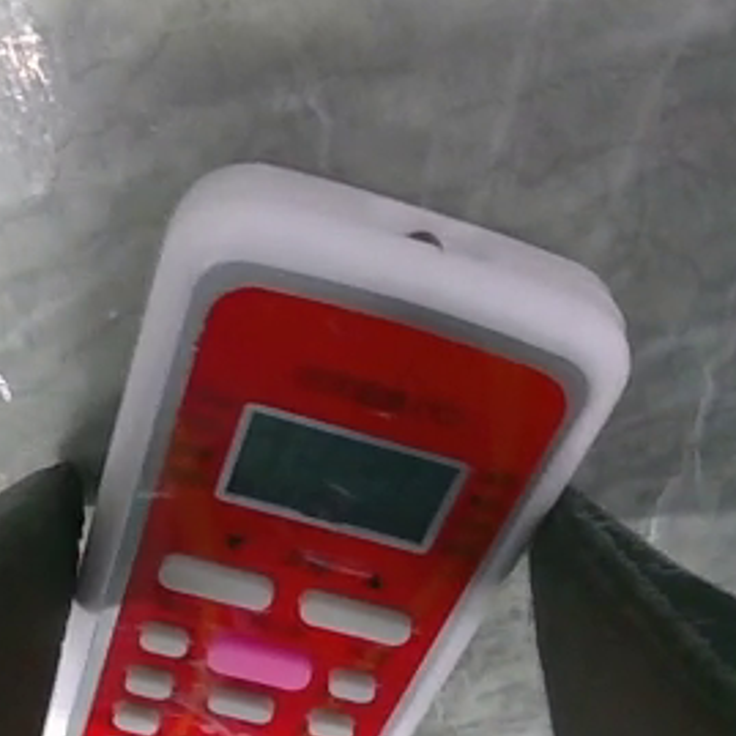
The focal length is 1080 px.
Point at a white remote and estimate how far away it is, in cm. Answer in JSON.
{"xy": [370, 384], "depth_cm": 11.7}
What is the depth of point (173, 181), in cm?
12.4
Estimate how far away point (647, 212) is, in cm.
12.4
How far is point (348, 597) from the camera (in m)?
0.137
